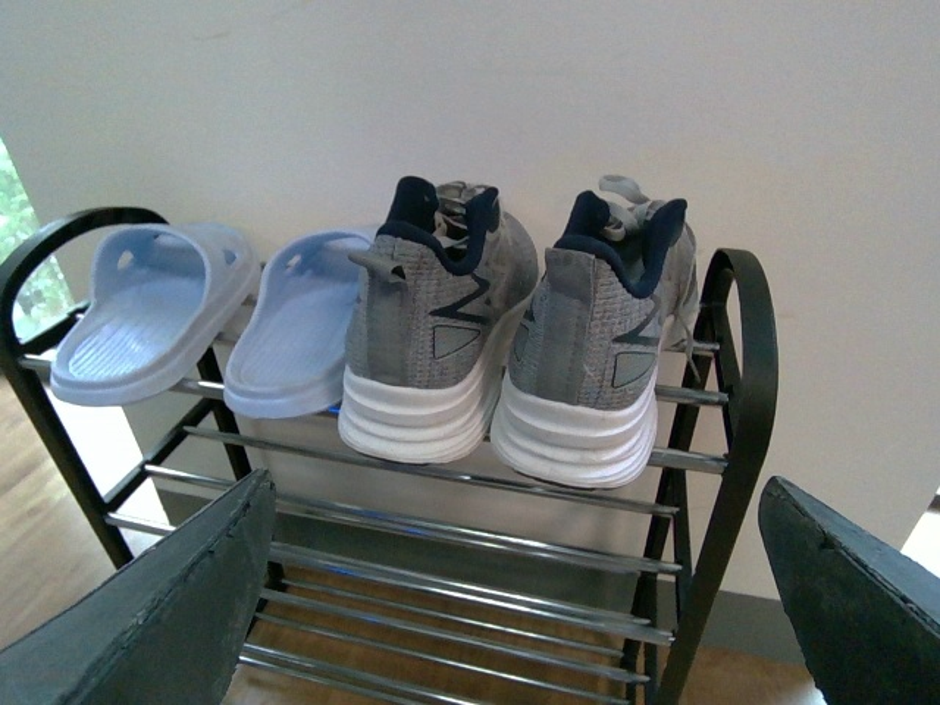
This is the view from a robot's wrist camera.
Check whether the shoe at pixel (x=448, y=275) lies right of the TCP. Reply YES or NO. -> NO
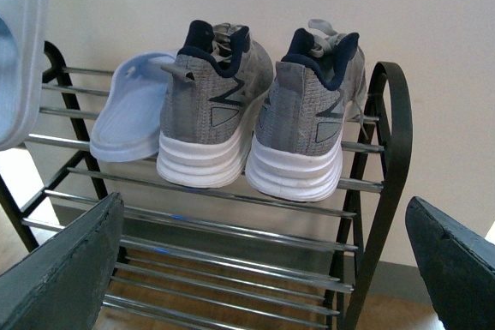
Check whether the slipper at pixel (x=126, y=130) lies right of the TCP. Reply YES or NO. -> NO
